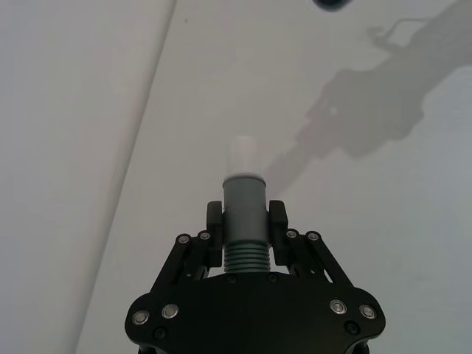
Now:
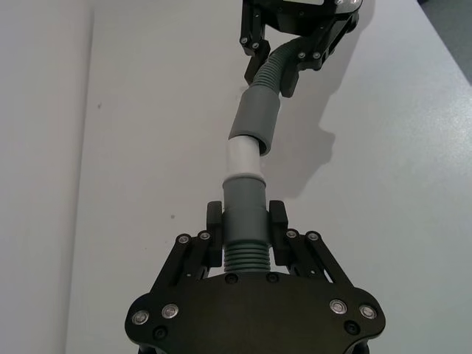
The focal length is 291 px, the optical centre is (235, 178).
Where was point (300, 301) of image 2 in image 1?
on the gripper
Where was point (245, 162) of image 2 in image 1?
moved
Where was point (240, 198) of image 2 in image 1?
moved
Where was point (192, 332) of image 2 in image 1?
on the gripper
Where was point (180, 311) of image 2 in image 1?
on the gripper
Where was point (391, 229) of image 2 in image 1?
out of view
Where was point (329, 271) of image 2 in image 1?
on the gripper
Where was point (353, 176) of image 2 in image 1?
out of view
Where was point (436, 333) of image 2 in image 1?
out of view
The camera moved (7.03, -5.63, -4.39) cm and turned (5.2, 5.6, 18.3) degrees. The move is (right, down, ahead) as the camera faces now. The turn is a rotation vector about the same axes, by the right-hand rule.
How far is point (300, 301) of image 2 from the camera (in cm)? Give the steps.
In image 1: it moves with the camera, so can't triangulate
Depth ~ 9.6 cm
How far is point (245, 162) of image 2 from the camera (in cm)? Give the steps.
In image 1: it moved, so can't triangulate
Depth ~ 15.8 cm
